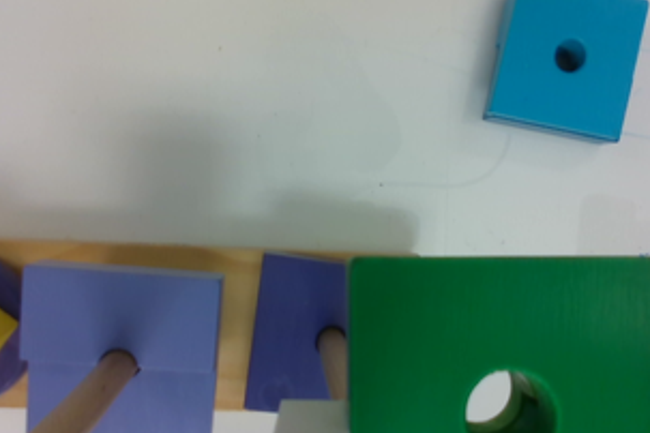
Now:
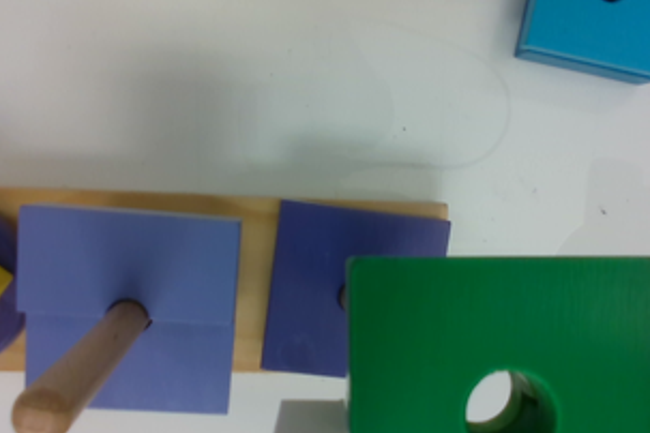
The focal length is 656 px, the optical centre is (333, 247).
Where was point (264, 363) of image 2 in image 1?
[247, 402]
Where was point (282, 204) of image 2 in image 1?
[264, 257]
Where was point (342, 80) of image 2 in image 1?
[323, 141]
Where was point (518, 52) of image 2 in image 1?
[485, 117]
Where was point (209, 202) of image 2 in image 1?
[199, 253]
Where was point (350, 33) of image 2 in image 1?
[331, 98]
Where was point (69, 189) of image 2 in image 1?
[72, 240]
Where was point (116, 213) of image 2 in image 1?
[110, 271]
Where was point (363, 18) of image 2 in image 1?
[343, 85]
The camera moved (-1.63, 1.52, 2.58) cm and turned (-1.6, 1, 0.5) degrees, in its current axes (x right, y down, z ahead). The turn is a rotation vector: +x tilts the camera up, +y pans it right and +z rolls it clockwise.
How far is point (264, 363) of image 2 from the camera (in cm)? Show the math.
Same point in image 1: (247, 402)
Lens distortion: small
Corrected for the turn = (247, 402) rotated by (1.6, -1, -0.5) degrees = (237, 384)
Disparity in x = 237 - 264 = -27 px
Pixels from centre = 237 - 333 = -96 px
Depth = (focal length * move right - pixels from centre * move ahead) / disparity = (656 * (-1.63) - (-96) * 2.58) / (-27) = (-1069.28 - (-247.68)) / (-27) = -821.6 / (-27) = 30.4 cm
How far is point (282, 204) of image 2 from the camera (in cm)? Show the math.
Same point in image 1: (264, 257)
Lens distortion: small
Corrected for the turn = (264, 257) rotated by (1.6, -1, -0.5) degrees = (252, 239)
Disparity in y = 239 - 204 = 35 px
Pixels from centre = 239 - 247 = -8 px
Depth = (focal length * move down - pixels from centre * move ahead) / disparity = (656 * 1.52 - (-8) * 2.58) / 35 = (997.12 - (-20.64)) / 35 = 1017.76 / 35 = 29.1 cm
